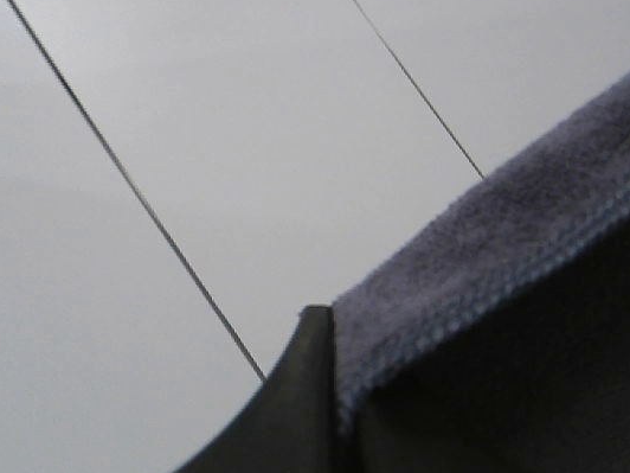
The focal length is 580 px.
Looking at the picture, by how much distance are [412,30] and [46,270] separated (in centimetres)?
55.6

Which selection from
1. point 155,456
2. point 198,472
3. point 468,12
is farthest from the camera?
point 468,12

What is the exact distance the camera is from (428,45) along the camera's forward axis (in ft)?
2.594

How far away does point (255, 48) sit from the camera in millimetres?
756

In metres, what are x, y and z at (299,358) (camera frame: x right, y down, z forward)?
(-0.002, 0.019, 0.095)

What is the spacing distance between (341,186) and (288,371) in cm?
66.1

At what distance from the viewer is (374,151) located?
0.757 m

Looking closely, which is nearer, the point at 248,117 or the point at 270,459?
the point at 270,459

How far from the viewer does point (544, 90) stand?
80.3cm

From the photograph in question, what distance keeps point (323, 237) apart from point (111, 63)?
34.2 cm

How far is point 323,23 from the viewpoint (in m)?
0.773

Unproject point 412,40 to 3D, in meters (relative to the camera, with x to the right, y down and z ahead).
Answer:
(0.135, -0.270, 0.789)

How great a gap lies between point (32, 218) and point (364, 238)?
39.2cm

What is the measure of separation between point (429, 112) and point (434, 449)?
74.2 cm

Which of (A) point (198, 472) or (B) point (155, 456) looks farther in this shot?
(B) point (155, 456)

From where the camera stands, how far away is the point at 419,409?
8.1 cm

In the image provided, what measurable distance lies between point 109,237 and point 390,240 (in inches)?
13.39

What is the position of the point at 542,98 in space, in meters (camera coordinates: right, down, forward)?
(0.319, -0.192, 0.801)

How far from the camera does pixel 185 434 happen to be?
26.91 inches

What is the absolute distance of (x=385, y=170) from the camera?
2.479 ft

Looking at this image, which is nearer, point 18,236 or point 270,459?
point 270,459

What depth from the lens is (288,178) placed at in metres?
0.738

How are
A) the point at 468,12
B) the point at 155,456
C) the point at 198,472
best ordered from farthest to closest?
1. the point at 468,12
2. the point at 155,456
3. the point at 198,472
